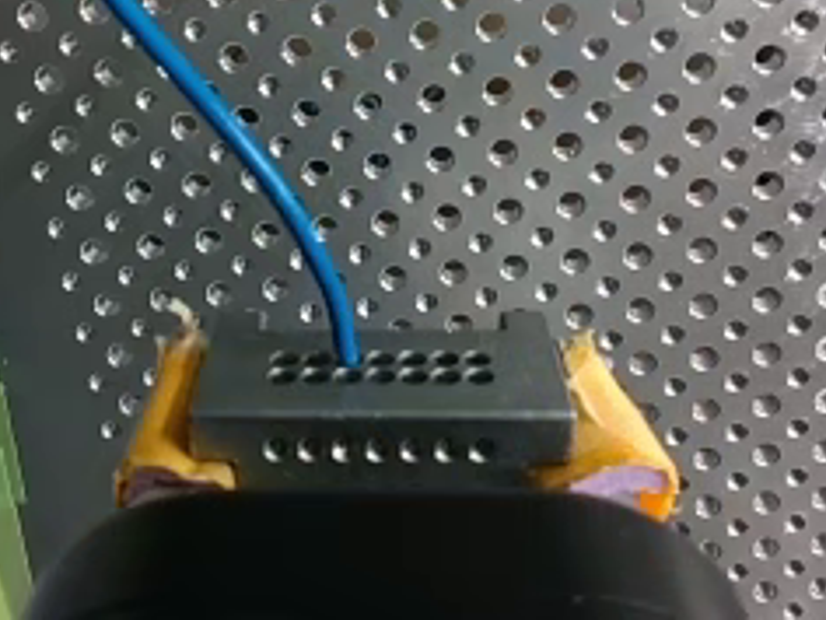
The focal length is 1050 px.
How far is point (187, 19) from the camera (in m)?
0.324
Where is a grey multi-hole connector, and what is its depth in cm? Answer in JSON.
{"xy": [449, 415], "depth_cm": 11.0}
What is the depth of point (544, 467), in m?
0.111
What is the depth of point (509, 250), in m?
0.346
